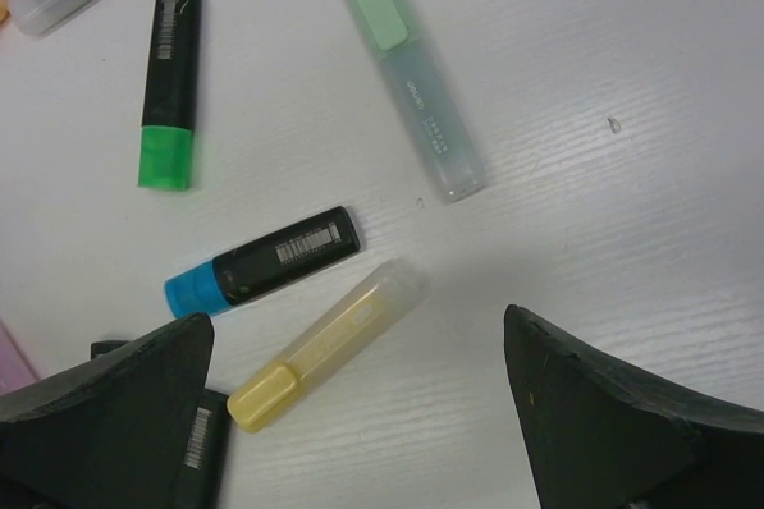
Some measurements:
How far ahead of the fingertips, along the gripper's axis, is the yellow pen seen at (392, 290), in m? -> ~0.06 metres
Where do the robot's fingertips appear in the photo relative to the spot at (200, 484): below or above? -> above
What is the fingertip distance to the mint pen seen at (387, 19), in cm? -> ~15 centimetres
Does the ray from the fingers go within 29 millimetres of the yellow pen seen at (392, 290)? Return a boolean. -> false
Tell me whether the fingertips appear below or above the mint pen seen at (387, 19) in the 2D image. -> below
